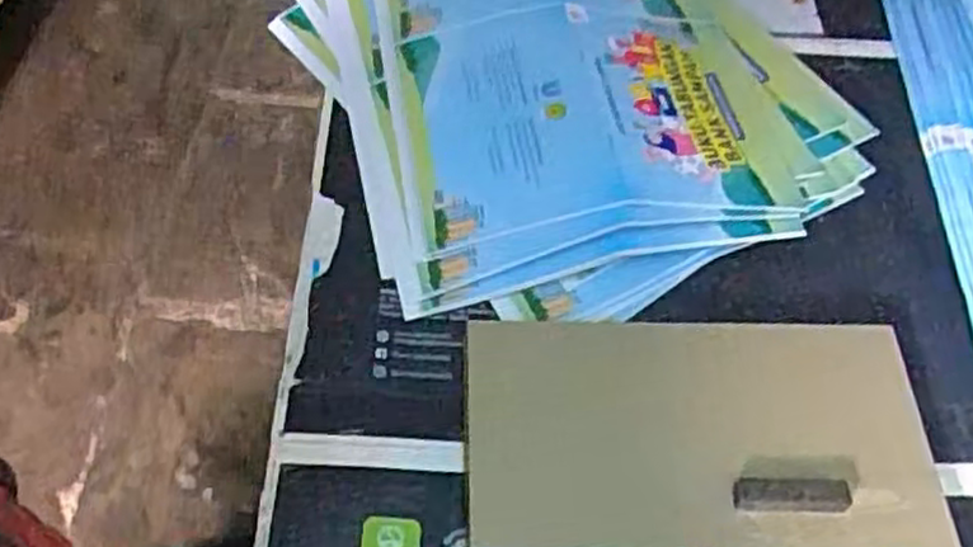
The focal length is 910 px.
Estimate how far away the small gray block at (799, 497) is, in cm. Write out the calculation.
Endpoints: (732, 495), (852, 496)
Actual span ~ 5.0 cm
Span in pixels = sqrt((852 - 732)**2 + (496 - 495)**2) = 120 px
Distance from the camera = focal length * actual span / span in pixels = 910 * 5.0 / 120 = 37.9 cm
